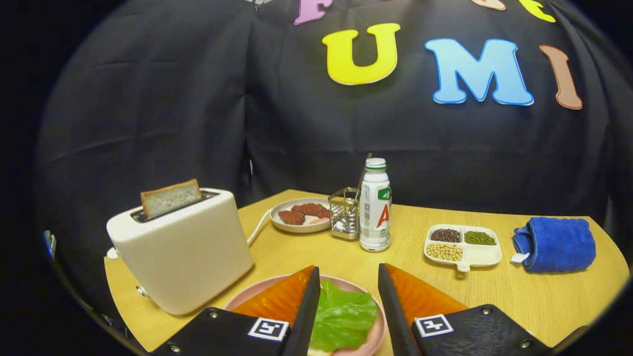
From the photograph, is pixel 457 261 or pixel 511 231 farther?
pixel 511 231

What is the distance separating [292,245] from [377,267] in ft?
0.662

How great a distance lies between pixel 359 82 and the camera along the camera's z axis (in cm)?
70.4

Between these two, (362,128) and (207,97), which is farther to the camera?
(207,97)

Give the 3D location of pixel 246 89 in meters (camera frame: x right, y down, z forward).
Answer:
(-0.376, -0.515, 0.982)

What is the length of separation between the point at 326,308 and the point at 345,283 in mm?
57

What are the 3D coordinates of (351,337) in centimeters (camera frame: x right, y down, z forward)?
(3.1, 20.9, 17.7)

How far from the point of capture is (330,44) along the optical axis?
0.724m

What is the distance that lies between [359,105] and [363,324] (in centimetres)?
73.5

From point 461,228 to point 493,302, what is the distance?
25.6 cm

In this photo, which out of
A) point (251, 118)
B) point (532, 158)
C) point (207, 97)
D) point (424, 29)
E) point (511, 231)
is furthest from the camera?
point (251, 118)

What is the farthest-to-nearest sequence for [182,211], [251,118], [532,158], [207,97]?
[251,118] > [207,97] > [532,158] > [182,211]

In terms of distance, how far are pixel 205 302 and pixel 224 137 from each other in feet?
2.880

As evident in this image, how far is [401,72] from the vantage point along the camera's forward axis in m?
0.619

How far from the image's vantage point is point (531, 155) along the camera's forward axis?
43.6cm

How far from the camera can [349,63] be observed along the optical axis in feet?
2.316

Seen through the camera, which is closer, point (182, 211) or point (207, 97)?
point (182, 211)

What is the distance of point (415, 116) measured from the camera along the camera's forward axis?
0.633 m

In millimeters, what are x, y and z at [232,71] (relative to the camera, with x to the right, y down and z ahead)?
(-454, -623, 916)

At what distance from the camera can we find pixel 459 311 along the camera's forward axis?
0.057 meters

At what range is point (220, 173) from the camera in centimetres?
97.3

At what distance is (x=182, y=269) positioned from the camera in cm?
23.1

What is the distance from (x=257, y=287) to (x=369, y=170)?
11.82 inches
